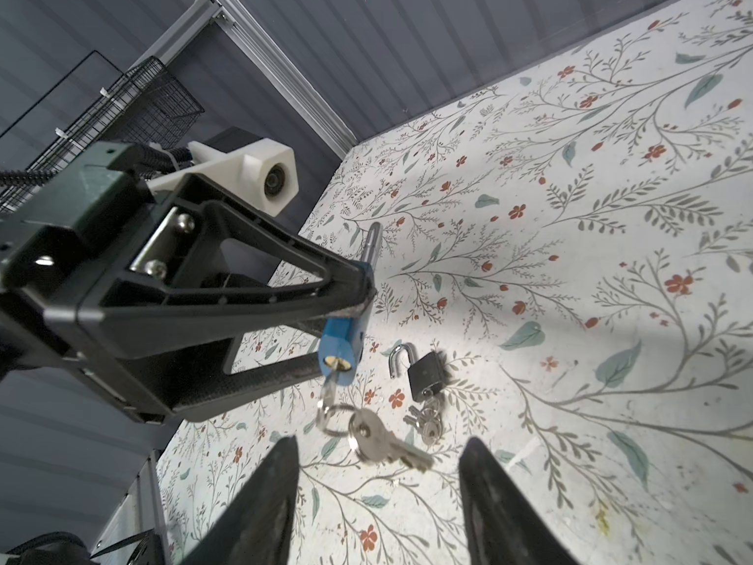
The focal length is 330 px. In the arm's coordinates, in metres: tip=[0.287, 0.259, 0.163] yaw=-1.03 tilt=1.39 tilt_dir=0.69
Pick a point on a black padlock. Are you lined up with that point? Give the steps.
Black padlock: at (428, 375)
Spot straight below the gripper: (562, 554)
Gap right in the image ~ -0.056 m
Gap up in the image ~ 0.114 m
Image right, in the arm's axes = (cos(yaw), sin(yaw)) = (cos(-1.03), sin(-1.03)) = (0.515, -0.857)
Image up, in the arm's axes = (-sin(yaw), cos(yaw)) = (0.857, 0.515)
Move = gap right * image right + gap up * image up = -0.056 * (0.515, -0.857) + 0.114 * (0.857, 0.515) = (0.069, 0.107) m
Goal = tip + move = (0.287, 0.259) + (0.069, 0.107) = (0.356, 0.366) m
Length of the move = sqrt(0.069**2 + 0.107**2) = 0.127 m
Lined up (within 0.02 m)? 0.127 >= 0.02, so no
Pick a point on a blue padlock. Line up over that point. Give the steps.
Blue padlock: at (339, 348)
Spot straight below the gripper: (562, 554)
Gap right in the image ~ -0.008 m
Gap up in the image ~ 0.033 m
Image right, in the arm's axes = (cos(yaw), sin(yaw)) = (cos(-1.03), sin(-1.03)) = (0.515, -0.857)
Image up, in the arm's axes = (-sin(yaw), cos(yaw)) = (0.857, 0.515)
Move = gap right * image right + gap up * image up = -0.008 * (0.515, -0.857) + 0.033 * (0.857, 0.515) = (0.024, 0.024) m
Goal = tip + move = (0.287, 0.259) + (0.024, 0.024) = (0.311, 0.283) m
Length of the move = sqrt(0.024**2 + 0.024**2) = 0.034 m
Lined up to begin with (within 0.02 m)? 0.034 >= 0.02, so no
